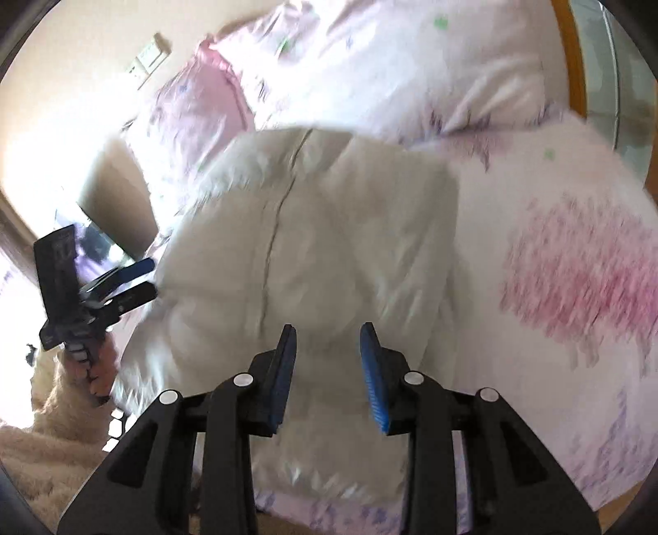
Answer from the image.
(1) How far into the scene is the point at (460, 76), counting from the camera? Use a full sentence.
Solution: The z-distance from the camera to the point at (460, 76) is 26.1 centimeters.
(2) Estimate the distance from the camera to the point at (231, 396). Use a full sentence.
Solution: The camera sees the point at (231, 396) at a depth of 6.7 centimeters.
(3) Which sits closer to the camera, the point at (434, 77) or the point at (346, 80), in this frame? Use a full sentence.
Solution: In this photo, of the point at (434, 77) and the point at (346, 80), the one closer to the camera is the point at (434, 77).
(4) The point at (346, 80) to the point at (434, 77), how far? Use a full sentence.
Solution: A straight line from the point at (346, 80) to the point at (434, 77) would be 13.9 centimeters long.
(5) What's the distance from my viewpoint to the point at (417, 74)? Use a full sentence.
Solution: From the lens, the point at (417, 74) is about 27.6 centimeters away.
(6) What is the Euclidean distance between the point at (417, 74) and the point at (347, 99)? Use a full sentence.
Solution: The point at (417, 74) and the point at (347, 99) sit about 12.0 centimeters from each other.
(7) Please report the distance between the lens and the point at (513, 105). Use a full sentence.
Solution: From the viewpoint of this photo, the point at (513, 105) is 28.1 centimeters away.
